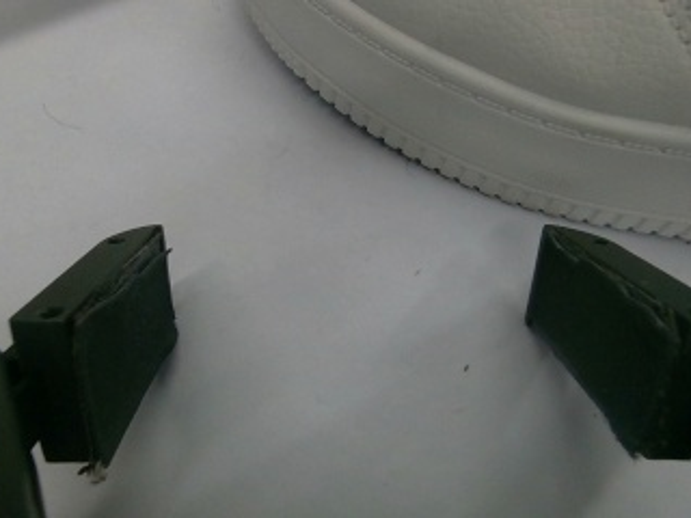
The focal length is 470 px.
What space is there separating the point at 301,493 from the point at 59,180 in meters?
0.097

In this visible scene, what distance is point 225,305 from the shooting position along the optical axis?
0.346ft

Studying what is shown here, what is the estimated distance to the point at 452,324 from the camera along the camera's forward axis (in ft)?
0.350

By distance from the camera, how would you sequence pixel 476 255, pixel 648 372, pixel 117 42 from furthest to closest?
pixel 117 42 > pixel 476 255 > pixel 648 372

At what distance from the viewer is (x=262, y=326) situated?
0.104 m

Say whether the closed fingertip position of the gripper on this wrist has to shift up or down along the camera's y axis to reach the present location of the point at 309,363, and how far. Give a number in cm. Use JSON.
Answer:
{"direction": "down", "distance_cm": 2.0}

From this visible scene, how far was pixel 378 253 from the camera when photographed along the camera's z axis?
113 mm

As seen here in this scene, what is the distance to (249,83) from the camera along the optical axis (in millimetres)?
136

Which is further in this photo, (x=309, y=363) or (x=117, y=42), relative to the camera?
(x=117, y=42)

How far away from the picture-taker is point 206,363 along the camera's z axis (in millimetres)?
99

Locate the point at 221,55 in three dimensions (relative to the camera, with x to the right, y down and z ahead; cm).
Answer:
(-3.8, -6.2, 14.0)

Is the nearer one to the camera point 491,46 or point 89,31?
point 491,46

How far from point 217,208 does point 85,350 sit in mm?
61

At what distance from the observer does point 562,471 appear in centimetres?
9.4

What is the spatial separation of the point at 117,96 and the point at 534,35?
10.9 centimetres

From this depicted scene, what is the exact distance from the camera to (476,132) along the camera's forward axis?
110 millimetres

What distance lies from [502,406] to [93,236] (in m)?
0.102

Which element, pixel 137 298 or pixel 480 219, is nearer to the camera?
pixel 137 298

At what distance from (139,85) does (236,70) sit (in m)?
0.029

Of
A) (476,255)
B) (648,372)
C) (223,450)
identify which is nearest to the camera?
(648,372)

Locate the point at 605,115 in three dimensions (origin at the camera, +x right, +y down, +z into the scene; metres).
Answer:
(0.054, -0.030, 0.099)

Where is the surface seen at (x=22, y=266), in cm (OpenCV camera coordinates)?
(-7.6, 0.2, 10.7)

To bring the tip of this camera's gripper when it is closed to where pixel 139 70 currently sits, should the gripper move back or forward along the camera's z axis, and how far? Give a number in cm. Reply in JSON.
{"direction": "forward", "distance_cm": 2.4}

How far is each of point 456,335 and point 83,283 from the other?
75 millimetres

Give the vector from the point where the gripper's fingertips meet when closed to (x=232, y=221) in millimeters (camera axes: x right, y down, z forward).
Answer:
(-32, -11, 3)

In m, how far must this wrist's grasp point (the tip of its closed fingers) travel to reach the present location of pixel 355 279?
0.004

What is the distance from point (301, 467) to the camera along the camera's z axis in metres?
0.092
